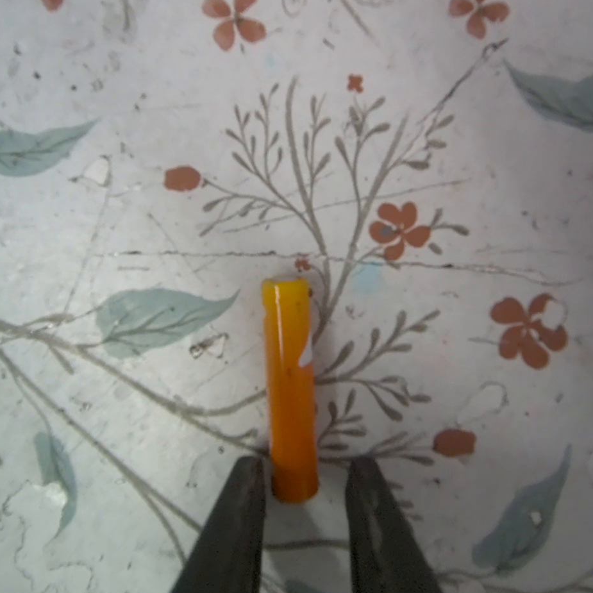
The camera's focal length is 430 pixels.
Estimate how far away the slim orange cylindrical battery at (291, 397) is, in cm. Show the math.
Physical size ~ 4.5 cm
Endpoints: (285, 281), (297, 502)
Size in pixels = sqrt((297 - 285)**2 + (502 - 281)**2) = 221 px
Depth = focal length * physical size / size in pixels = 430 * 4.5 / 221 = 8.8 cm
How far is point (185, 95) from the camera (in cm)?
9.7
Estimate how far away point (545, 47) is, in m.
0.097
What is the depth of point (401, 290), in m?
0.097
